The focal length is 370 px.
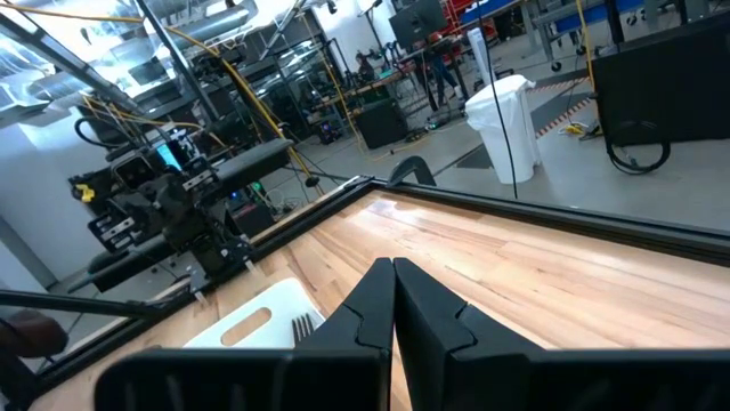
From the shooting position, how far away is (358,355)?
3.5 cm

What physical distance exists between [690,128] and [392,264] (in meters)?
2.431

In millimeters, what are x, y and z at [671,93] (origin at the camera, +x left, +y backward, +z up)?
(-1515, -1804, 566)

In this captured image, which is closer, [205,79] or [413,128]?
[205,79]

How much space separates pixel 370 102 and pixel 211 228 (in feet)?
14.709

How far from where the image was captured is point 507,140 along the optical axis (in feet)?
7.131

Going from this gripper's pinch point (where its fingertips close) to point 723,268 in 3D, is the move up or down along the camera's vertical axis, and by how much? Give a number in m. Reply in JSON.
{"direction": "down", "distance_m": 0.028}

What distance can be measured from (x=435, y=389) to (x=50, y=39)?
12.299 ft

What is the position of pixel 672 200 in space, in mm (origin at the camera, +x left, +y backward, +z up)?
(-1359, -1612, 35)

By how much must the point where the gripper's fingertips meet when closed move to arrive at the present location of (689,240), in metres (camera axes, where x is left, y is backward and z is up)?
(-0.259, -0.194, -0.008)

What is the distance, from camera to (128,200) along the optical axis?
20.54 inches

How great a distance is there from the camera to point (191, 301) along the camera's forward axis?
0.711 meters

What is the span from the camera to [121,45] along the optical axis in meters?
4.212

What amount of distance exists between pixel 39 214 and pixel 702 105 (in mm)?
6546

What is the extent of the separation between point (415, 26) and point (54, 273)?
5479 mm

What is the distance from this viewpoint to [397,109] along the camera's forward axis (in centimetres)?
452.9

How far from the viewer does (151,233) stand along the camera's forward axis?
20.53 inches

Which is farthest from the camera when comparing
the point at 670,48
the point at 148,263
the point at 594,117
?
the point at 594,117

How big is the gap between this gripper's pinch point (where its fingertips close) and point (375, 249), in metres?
0.460

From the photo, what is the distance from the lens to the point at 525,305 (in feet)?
1.101

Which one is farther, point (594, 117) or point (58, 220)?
point (58, 220)

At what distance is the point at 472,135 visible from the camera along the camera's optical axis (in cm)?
361.3

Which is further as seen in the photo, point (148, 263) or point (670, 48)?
point (670, 48)

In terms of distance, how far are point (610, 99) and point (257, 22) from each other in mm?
4592

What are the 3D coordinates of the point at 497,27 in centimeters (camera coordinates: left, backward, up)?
(-209.9, -573.3, 280.1)

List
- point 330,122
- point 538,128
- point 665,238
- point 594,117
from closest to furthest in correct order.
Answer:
point 665,238 < point 594,117 < point 538,128 < point 330,122

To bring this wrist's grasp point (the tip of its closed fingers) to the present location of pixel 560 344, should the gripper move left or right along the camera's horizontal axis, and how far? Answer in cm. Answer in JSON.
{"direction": "right", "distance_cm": 14.3}
